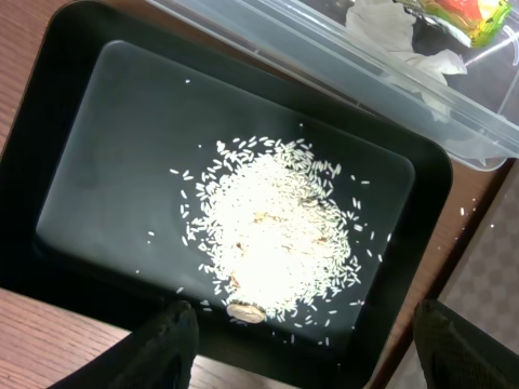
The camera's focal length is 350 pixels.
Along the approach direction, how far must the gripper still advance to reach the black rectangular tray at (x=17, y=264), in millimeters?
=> Roughly 120 mm ahead of the tips.
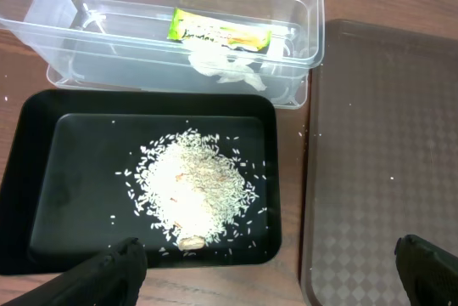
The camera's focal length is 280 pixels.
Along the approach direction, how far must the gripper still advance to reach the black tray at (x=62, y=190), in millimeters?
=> Roughly 181 mm ahead of the tips.
